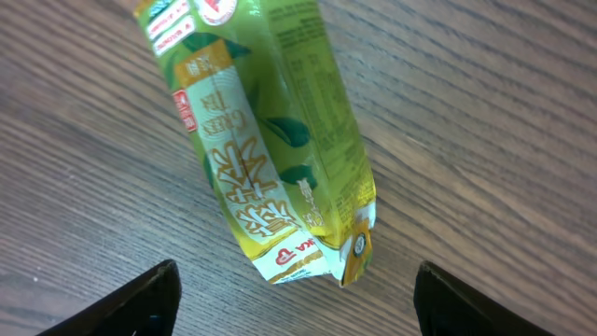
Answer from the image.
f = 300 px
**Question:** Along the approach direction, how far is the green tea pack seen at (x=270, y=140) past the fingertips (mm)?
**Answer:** 20 millimeters.

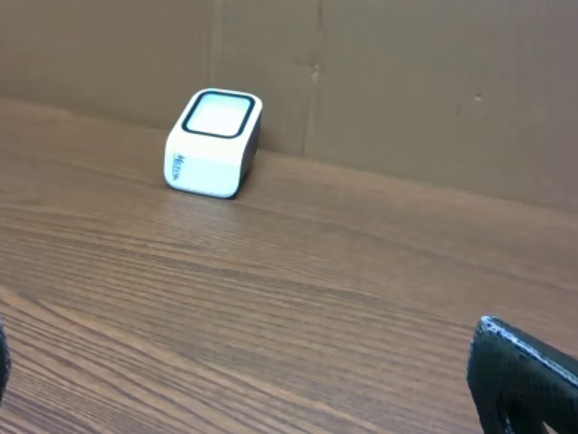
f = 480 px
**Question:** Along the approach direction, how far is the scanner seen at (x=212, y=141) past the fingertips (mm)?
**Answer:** 421 millimeters.

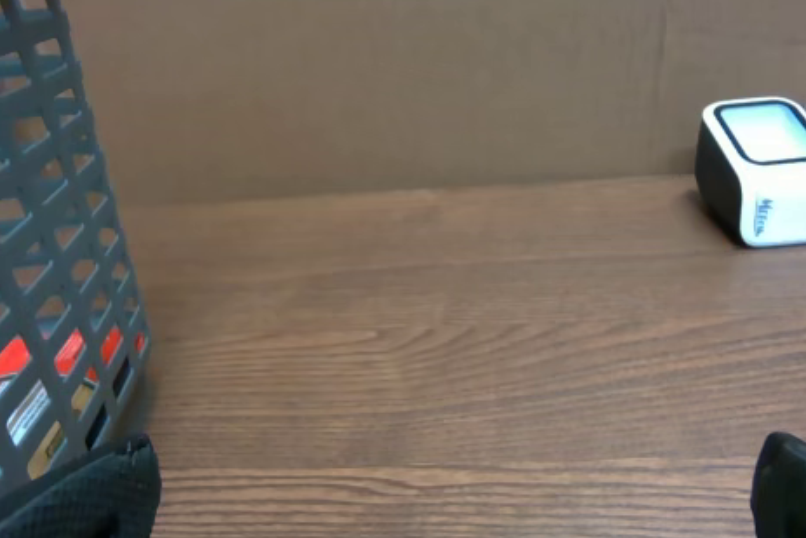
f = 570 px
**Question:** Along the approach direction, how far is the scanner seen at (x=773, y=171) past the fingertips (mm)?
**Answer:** 360 millimeters.

